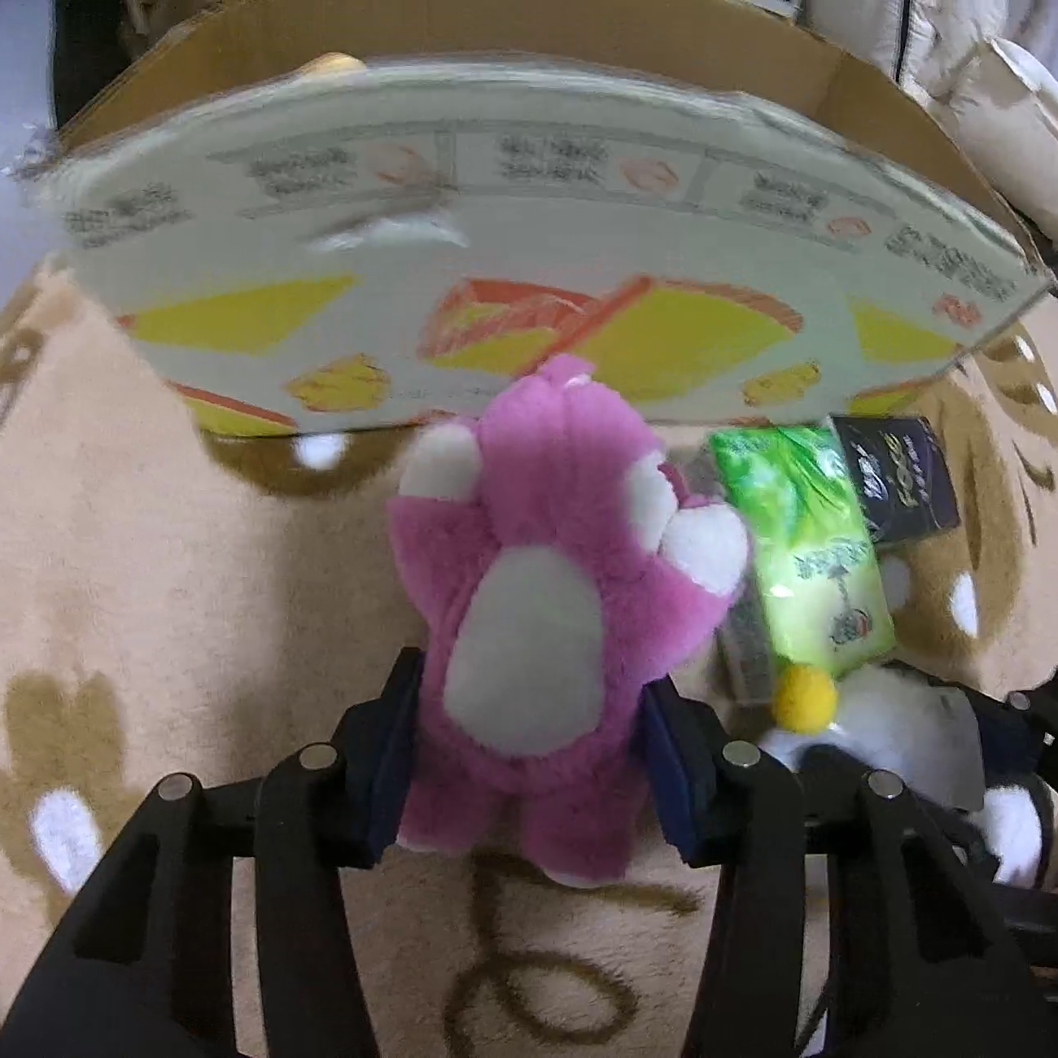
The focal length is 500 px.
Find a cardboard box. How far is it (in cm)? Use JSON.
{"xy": [338, 251], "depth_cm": 7.5}
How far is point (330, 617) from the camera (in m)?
0.131
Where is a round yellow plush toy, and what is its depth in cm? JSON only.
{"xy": [804, 699], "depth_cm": 9.8}
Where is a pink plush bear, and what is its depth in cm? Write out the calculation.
Position in the image: (556, 563)
Endpoints: (398, 565), (668, 672)
Span in pixels = √((668 - 398)² + (672 - 565)²) = 290 px
Physical span ≈ 6.1 cm
Distance = focal length · physical span / span in pixels = 500 · 6.1 / 290 = 10.5 cm
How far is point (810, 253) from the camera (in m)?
0.078
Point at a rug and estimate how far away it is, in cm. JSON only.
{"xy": [121, 596], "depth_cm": 12.2}
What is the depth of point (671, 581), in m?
0.095
